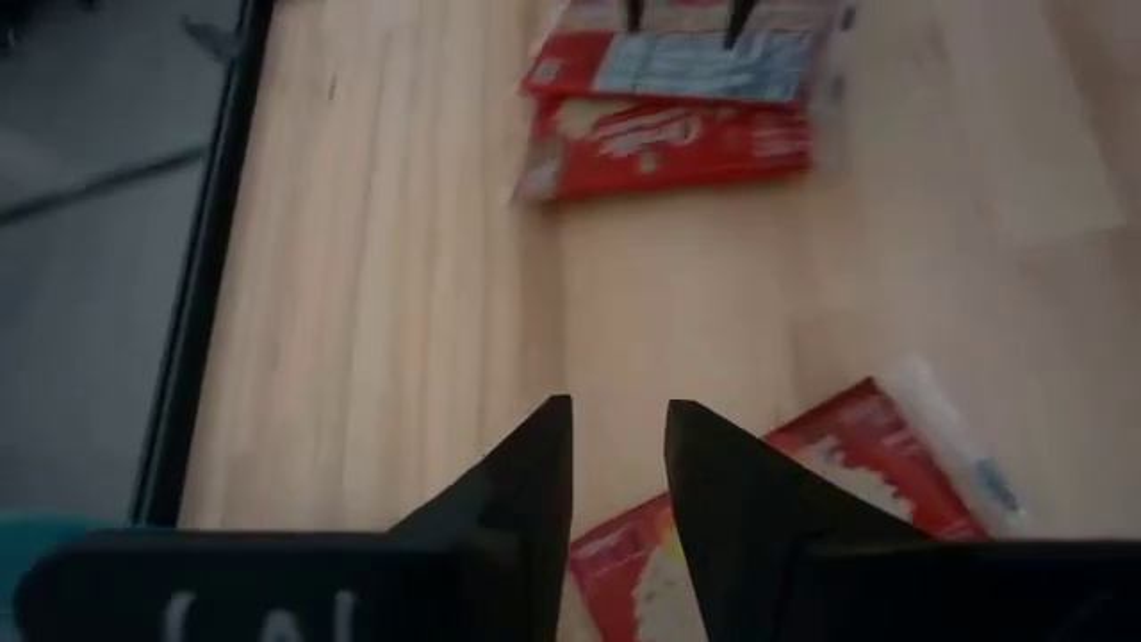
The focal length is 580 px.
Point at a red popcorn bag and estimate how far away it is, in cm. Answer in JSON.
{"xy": [615, 145], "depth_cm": 31.4}
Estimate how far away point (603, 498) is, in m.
0.275
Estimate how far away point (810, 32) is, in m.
0.295
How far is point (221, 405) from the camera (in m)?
0.381
